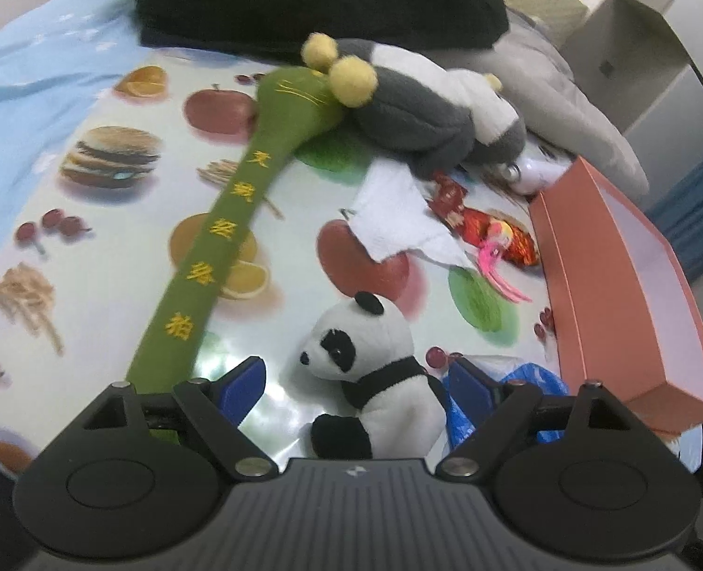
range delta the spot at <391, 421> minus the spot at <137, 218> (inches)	-2
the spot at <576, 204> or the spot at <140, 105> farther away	spot at <576, 204>
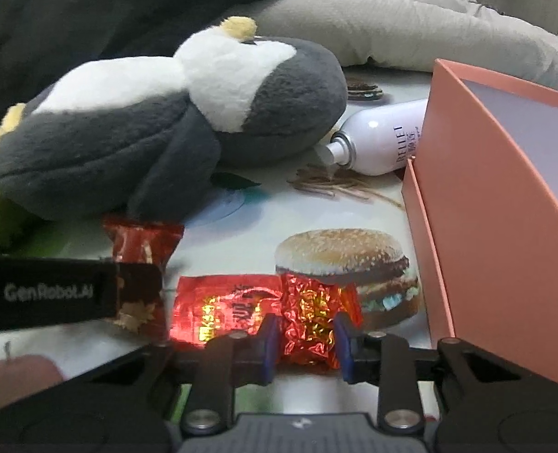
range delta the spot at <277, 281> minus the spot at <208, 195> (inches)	-4
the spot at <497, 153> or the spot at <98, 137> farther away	spot at <98, 137>
